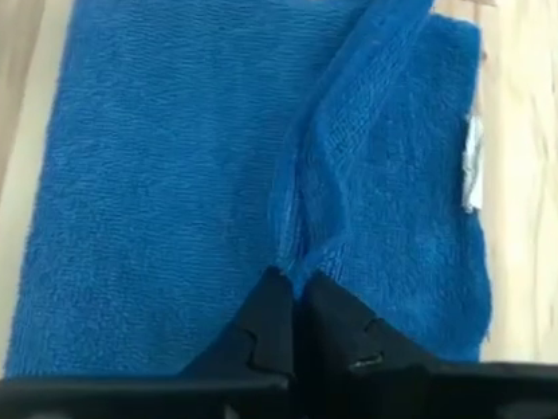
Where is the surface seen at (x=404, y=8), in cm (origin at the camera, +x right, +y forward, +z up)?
(4.2, 15.1, 6.8)

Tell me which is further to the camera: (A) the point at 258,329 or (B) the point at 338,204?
(B) the point at 338,204

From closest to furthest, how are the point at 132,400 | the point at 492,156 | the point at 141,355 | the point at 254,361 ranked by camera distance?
the point at 132,400, the point at 254,361, the point at 141,355, the point at 492,156

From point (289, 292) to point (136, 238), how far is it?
5.6 cm

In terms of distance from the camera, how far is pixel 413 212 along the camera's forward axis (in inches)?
5.92

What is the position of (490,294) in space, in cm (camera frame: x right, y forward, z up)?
(6.9, 14.9, -2.8)

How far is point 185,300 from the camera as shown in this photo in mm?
123

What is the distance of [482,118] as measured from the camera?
175 mm

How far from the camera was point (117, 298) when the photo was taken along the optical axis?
0.119 meters

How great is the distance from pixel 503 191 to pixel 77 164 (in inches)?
5.91

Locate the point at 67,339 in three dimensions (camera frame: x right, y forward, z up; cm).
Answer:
(-5.7, 11.3, -3.5)

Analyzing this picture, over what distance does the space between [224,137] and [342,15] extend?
0.201 ft

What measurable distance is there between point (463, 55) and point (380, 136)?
1.88 inches

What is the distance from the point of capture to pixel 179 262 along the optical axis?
125mm

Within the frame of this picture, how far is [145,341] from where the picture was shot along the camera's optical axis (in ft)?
0.389

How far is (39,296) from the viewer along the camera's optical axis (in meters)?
0.114

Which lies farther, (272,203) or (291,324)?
(272,203)

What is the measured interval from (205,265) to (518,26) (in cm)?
16.4

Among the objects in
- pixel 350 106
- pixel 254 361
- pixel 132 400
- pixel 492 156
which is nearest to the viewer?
pixel 132 400

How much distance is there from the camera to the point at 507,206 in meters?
0.169

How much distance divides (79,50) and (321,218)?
3.55 inches

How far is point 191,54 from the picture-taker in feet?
0.457
